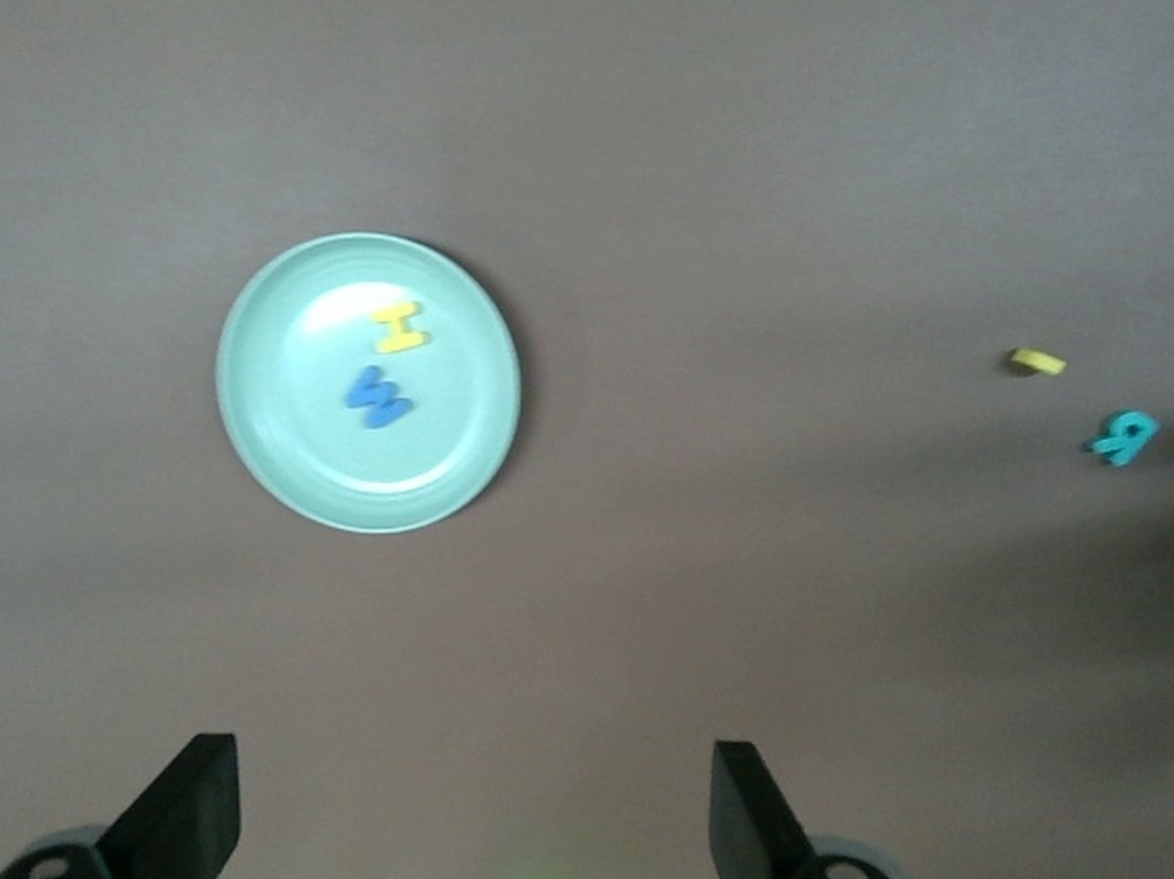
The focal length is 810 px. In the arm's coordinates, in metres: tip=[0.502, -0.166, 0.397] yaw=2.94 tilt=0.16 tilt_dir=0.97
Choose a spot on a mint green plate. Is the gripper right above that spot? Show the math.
Mint green plate: pixel (376, 438)
Going straight down, the gripper lands at: (547, 432)
Gap right in the image ≈ -0.118 m
Gap up in the image ≈ -0.002 m
Image right, in the arm's axes = (cos(yaw), sin(yaw)) = (cos(2.94), sin(2.94)) = (-0.980, 0.200)
Image up, in the arm's axes = (-sin(yaw), cos(yaw)) = (-0.200, -0.980)
Move = gap right * image right + gap up * image up = -0.118 * (-0.980, 0.200) + (-0.002) * (-0.200, -0.980) = (0.116, -0.022) m
Target = tip + move = (0.502, -0.166) + (0.116, -0.022) = (0.618, -0.188) m
Distance to move = sqrt(0.116^2 + (-0.022)^2) = 0.118 m
Lined up (within 0.02 m)? 0.118 >= 0.02, so no
